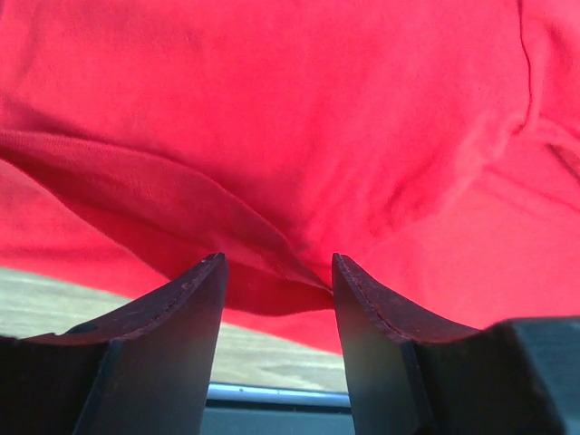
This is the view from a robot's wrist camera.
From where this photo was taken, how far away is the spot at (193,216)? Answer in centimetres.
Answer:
15.4cm
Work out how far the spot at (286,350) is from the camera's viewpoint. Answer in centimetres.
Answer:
22.0cm
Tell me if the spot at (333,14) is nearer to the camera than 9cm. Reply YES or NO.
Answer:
NO
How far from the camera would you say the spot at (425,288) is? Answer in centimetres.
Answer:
20.9cm
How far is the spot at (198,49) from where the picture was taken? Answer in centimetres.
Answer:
12.7cm
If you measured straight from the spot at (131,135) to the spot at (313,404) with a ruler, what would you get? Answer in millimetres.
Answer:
217mm
